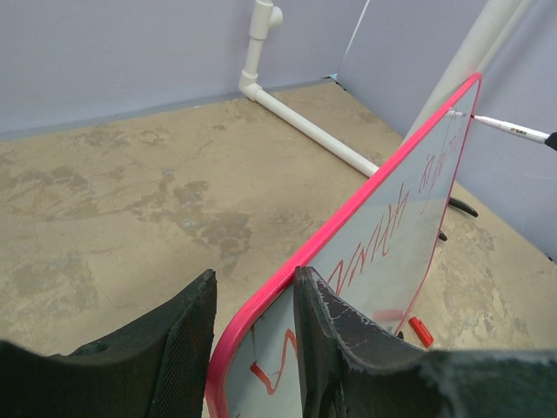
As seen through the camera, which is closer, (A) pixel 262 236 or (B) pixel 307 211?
(A) pixel 262 236

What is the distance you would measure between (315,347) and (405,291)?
35.6 centimetres

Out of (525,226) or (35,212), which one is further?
(525,226)

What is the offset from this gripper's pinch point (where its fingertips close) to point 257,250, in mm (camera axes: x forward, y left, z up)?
(372, 22, -32)

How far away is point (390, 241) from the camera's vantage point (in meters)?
0.278

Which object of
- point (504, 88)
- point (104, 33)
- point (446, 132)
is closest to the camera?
point (446, 132)

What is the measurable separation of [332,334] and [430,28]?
0.886 metres

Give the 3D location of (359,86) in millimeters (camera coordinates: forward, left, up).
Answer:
(981, -212, 321)

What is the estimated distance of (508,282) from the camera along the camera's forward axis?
63.2cm

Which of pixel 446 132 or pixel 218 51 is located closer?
pixel 446 132

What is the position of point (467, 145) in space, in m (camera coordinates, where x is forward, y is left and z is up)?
(0.820, -0.419, 0.139)

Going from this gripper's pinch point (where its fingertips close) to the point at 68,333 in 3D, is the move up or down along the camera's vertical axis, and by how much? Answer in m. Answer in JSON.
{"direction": "down", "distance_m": 0.102}

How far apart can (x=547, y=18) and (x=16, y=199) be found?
0.883m

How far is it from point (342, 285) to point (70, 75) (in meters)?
0.553

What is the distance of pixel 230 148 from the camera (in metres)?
0.655

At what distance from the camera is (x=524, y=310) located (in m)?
0.598

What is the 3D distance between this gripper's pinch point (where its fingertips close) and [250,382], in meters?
0.044

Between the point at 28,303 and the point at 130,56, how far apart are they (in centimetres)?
40.9

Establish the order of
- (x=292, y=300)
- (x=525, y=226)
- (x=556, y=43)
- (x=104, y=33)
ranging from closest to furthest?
(x=292, y=300), (x=104, y=33), (x=556, y=43), (x=525, y=226)

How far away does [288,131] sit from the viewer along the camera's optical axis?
0.741m

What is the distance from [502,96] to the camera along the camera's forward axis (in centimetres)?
73.9

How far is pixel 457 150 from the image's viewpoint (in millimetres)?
393

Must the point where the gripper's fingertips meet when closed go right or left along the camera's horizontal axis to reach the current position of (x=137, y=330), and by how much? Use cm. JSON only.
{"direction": "left", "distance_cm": 2.5}

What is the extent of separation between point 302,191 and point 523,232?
51.3cm

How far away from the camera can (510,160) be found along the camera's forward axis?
2.506 feet

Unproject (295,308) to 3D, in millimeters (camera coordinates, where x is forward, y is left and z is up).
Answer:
(149, -7, -40)

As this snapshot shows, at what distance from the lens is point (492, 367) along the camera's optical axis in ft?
0.110
